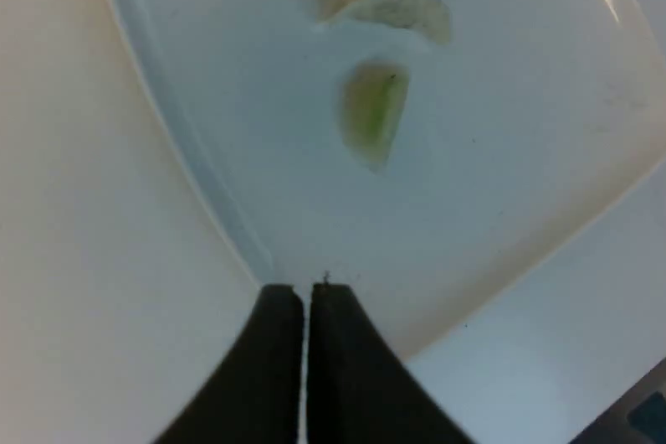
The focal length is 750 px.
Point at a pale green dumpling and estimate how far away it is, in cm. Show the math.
Pixel: (376, 86)
Opposite edges: (359, 156), (382, 63)
Apparent size = √((382 − 359)² + (156 − 63)²) = 96 px
Real size ≈ 4.4 cm
Depth = focal length × real size / apparent size = 750 × 4.4 / 96 = 34.4 cm
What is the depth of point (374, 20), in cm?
33.0
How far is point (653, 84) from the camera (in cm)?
39.5
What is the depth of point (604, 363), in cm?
37.5
